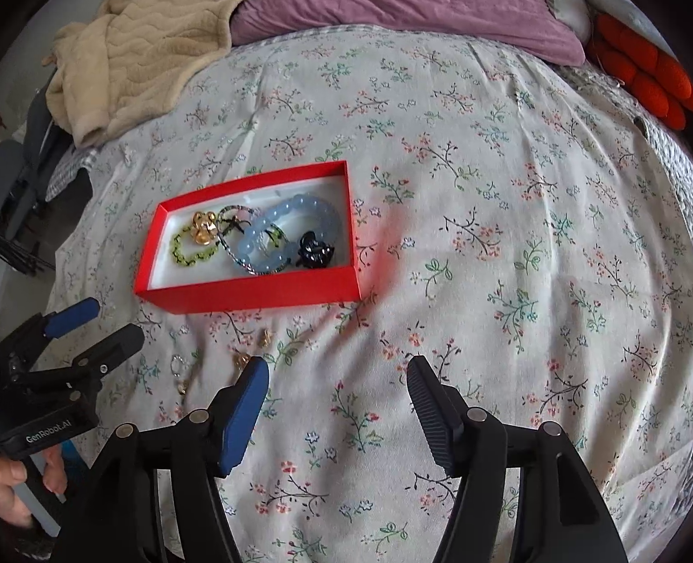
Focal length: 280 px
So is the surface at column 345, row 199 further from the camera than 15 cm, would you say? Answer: yep
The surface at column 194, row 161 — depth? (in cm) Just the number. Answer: 30.3
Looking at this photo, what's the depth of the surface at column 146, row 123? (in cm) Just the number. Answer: 37.3
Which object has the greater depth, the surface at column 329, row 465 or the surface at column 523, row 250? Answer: surface at column 523, row 250
